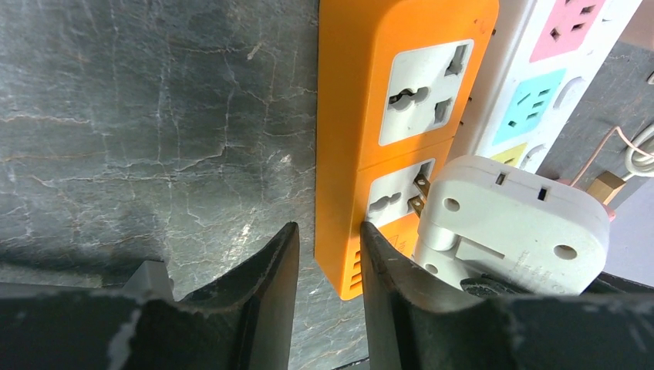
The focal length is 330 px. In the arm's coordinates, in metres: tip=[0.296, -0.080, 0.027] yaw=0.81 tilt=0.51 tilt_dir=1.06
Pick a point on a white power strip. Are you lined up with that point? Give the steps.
White power strip: at (557, 35)
Spot straight below the gripper: (305, 195)
Offset right in the image ≈ 0.100 m
Offset up in the image ≈ 0.069 m
Image right, in the arm's axes = (cos(yaw), sin(yaw)) = (cos(0.81), sin(0.81)) = (0.689, 0.724)
Image up, in the arm's axes = (-sin(yaw), cos(yaw)) = (-0.724, 0.689)
Move = offset right × image right + offset up × image up = 0.100 × (0.689, 0.724) + 0.069 × (-0.724, 0.689) = (0.019, 0.120) m
New position = tip + move = (0.296, -0.080) + (0.019, 0.120) = (0.315, 0.040) m
Distance to move = √(0.019² + 0.120²) = 0.121 m
Lined up (within 0.02 m)? 0.121 ≥ 0.02, so no
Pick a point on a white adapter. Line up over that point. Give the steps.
White adapter: at (514, 227)
Spot straight below the gripper: (305, 195)
Offset right in the image ≈ 0.041 m
Offset up in the image ≈ 0.031 m (measured in the arm's xy plane; from this camera angle, the point appears below the landing spot)
Image right, in the arm's axes = (cos(yaw), sin(yaw)) = (cos(0.81), sin(0.81)) = (0.689, 0.724)
Image up, in the arm's axes = (-sin(yaw), cos(yaw)) = (-0.724, 0.689)
Move = offset right × image right + offset up × image up = 0.041 × (0.689, 0.724) + 0.031 × (-0.724, 0.689) = (0.006, 0.051) m
New position = tip + move = (0.296, -0.080) + (0.006, 0.051) = (0.302, -0.029) m
Distance to move = √(0.006² + 0.051²) = 0.051 m
Lined up to begin with (within 0.02 m)? 0.051 ≥ 0.02, so no
